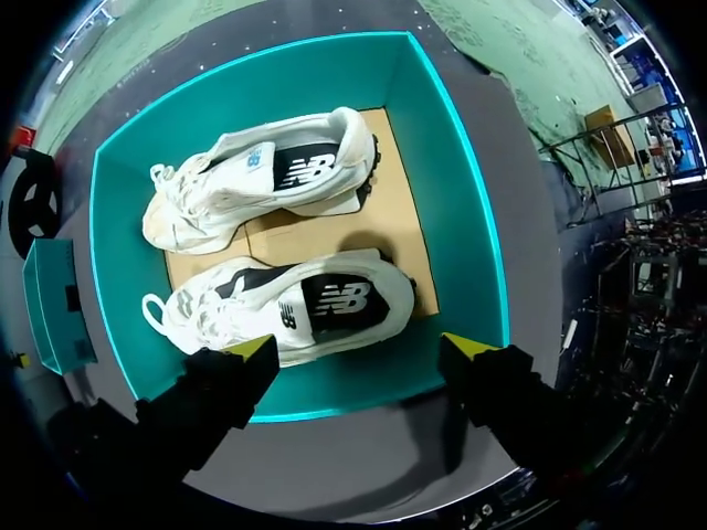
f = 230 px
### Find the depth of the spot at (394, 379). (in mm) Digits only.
161

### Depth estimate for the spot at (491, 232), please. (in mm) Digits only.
146

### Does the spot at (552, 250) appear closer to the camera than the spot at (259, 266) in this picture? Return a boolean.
false

